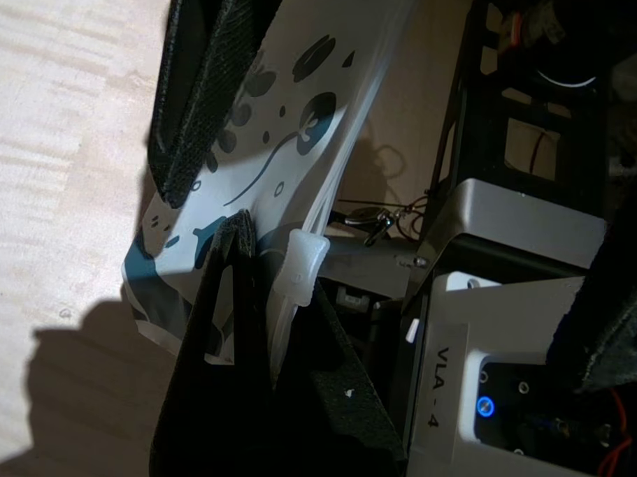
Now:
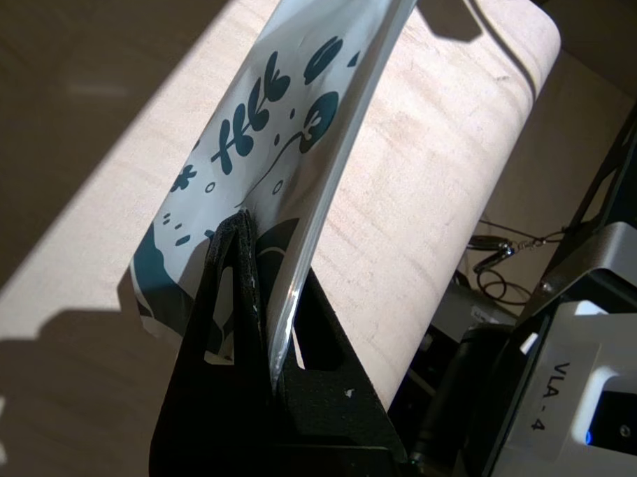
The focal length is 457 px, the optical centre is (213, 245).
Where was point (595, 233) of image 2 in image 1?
[449, 195]
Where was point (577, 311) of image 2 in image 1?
[448, 286]
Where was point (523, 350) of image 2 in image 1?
[409, 339]
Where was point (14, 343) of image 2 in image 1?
out of view
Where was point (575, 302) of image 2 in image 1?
[446, 274]
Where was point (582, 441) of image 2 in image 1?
[469, 436]
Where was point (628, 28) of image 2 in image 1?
out of view
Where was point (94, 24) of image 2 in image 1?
out of view
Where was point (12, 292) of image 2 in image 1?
out of view
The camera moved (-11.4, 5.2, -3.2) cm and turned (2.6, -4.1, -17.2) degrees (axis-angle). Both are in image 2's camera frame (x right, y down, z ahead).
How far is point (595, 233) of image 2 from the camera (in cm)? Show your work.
Same point in image 1: (449, 195)
Lens distortion: small
Corrected for the turn = (449, 195) rotated by (-2.6, 4.1, 17.2) degrees = (493, 294)
Parallax in x = 493 - 595 = -102 px
Pixels from centre = 493 - 213 = 280 px
Depth = (focal length · move right - pixels from centre · move ahead) / parallax = (457 · (-11.4) - 280 · (-3.2)) / (-102) = (-5209.8 - (-896)) / (-102) = -4313.8 / (-102) = 42.3 cm
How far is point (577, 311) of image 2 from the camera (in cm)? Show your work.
Same point in image 1: (448, 286)
Lens distortion: small
Corrected for the turn = (448, 286) rotated by (-2.6, 4.1, 17.2) degrees = (465, 385)
Parallax in x = 465 - 577 = -112 px
Pixels from centre = 465 - 213 = 252 px
Depth = (focal length · move right - pixels from centre · move ahead) / parallax = (457 · (-11.4) - 252 · (-3.2)) / (-112) = (-5209.8 - (-806.4)) / (-112) = -4403.4 / (-112) = 39.3 cm
